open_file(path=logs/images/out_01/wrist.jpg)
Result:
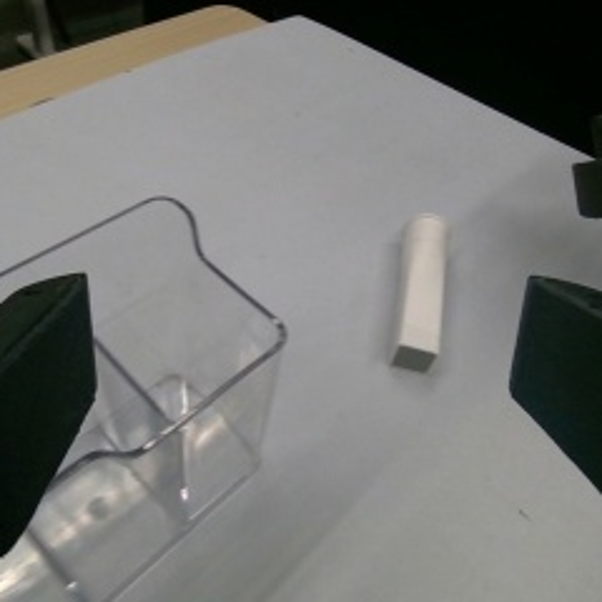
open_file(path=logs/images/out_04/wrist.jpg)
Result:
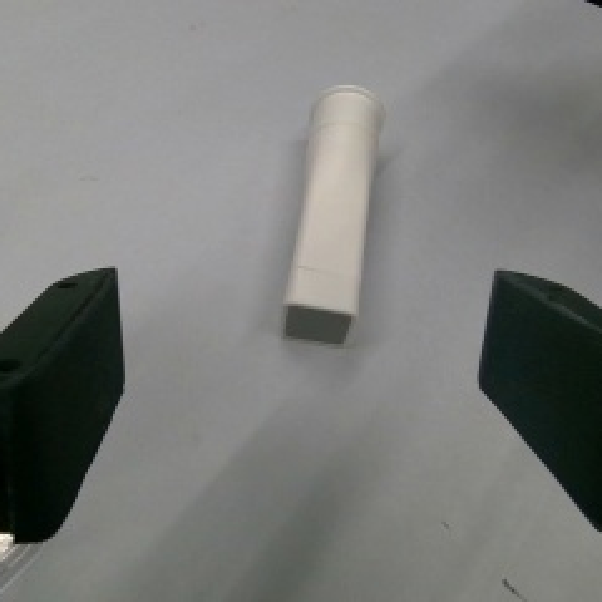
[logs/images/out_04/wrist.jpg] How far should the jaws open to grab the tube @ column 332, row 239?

0.020 m.

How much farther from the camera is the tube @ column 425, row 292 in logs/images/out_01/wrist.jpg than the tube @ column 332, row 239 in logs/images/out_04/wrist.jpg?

0.111 m.

